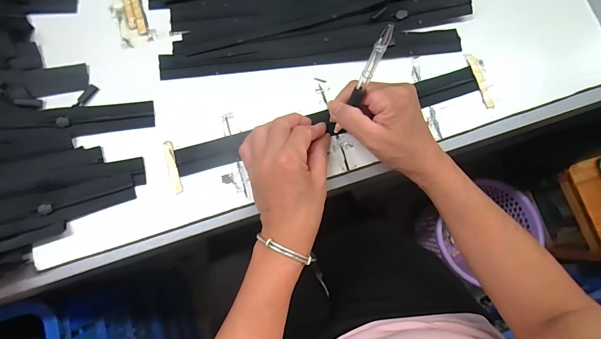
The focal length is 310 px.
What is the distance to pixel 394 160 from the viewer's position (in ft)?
0.971

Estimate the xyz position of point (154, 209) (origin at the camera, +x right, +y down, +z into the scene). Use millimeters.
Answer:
(-155, 42, 330)

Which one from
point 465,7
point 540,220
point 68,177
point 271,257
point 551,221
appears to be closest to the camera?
point 271,257

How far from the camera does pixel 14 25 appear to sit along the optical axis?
0.345 metres

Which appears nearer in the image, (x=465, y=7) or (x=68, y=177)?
(x=68, y=177)

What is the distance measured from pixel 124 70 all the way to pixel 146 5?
8.4cm

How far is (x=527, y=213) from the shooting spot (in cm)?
81.1

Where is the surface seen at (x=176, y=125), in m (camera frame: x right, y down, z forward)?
(-0.138, -0.048, 0.346)

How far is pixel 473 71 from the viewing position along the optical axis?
36.6 centimetres

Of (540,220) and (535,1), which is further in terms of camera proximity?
(540,220)

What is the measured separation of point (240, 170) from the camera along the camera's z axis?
34.0 centimetres

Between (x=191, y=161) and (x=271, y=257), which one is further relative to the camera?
(x=191, y=161)

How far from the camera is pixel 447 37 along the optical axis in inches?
14.85

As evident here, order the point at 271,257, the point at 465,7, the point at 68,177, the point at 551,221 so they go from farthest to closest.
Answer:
the point at 551,221 > the point at 465,7 > the point at 68,177 > the point at 271,257

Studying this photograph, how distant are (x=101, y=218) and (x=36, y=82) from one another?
17.0 cm

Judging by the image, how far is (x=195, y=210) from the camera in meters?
0.332

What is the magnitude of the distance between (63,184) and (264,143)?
0.210 metres

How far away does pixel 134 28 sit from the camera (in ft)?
1.190

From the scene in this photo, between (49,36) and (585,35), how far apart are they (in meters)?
0.641

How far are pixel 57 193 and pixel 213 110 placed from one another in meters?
0.177

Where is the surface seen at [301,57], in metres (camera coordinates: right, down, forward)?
(0.001, -0.132, 0.368)

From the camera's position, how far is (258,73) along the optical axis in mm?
361

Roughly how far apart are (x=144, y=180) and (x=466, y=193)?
1.081 ft
